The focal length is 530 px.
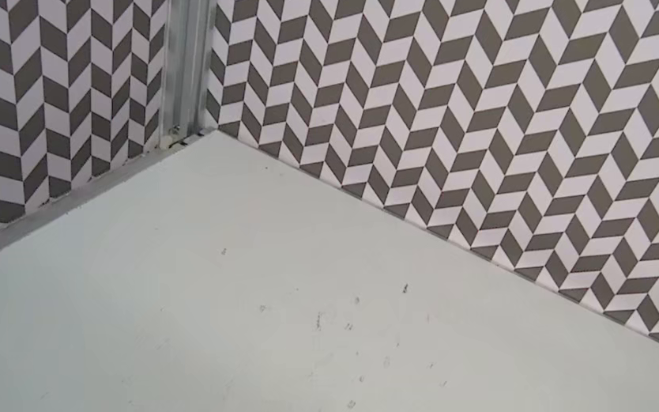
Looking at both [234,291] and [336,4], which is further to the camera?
[336,4]

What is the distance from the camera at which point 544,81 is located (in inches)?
18.27

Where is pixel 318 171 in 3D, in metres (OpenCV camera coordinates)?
(-0.006, -0.029, 0.570)

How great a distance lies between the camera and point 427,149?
0.521m

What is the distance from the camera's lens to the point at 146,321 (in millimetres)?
336

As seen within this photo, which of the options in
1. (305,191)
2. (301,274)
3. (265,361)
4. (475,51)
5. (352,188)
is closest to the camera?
(265,361)

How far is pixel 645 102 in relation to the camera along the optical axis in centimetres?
44.3

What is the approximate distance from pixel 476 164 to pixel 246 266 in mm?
243

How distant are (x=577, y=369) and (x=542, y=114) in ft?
0.689

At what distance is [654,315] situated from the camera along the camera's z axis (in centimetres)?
50.1

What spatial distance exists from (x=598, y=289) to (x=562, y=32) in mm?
233

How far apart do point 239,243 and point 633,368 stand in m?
0.355

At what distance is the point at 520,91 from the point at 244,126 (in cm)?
27.9

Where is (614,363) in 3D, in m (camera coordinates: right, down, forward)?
(0.253, 0.130, 0.438)

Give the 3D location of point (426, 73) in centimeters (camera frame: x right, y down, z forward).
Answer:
(9.2, -10.8, 49.6)

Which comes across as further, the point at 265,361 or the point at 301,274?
the point at 301,274

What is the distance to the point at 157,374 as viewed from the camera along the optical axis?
306 millimetres

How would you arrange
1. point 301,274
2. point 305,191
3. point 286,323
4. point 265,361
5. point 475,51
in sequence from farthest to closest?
point 305,191 → point 475,51 → point 301,274 → point 286,323 → point 265,361

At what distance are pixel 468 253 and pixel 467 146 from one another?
0.317 ft

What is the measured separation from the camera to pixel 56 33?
0.427 metres

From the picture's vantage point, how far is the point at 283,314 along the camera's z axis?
0.374 metres

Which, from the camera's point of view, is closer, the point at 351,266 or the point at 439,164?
the point at 351,266

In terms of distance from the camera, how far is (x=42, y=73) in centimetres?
42.8
